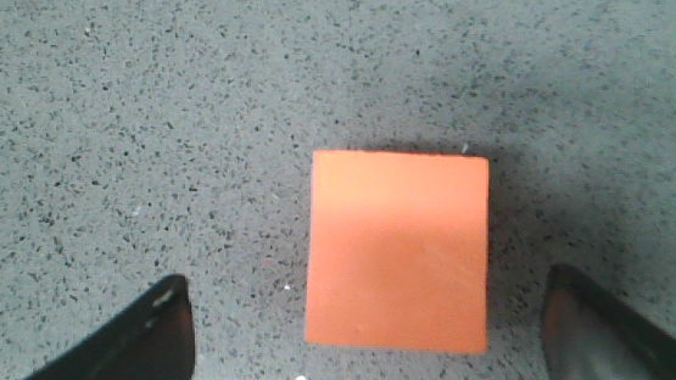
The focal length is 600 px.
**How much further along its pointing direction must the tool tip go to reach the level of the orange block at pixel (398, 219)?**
The fingertips would come level with the orange block at pixel (398, 219) after a forward move of 7.8 cm.

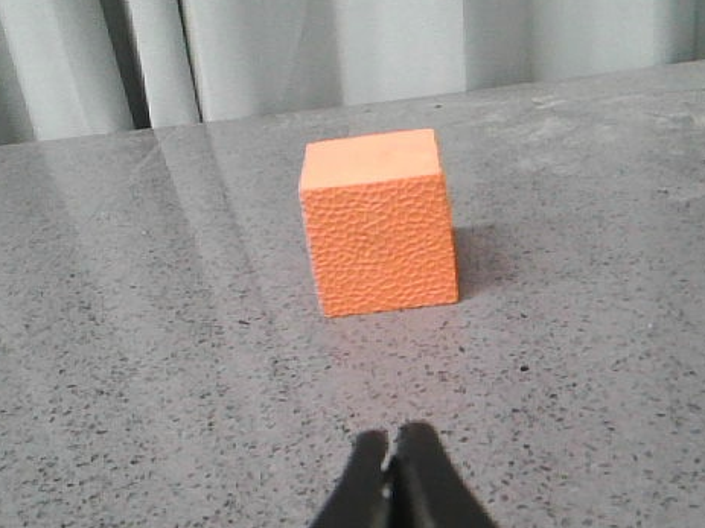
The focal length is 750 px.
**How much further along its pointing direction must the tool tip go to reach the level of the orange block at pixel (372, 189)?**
The fingertips would come level with the orange block at pixel (372, 189) after a forward move of 18.9 cm.

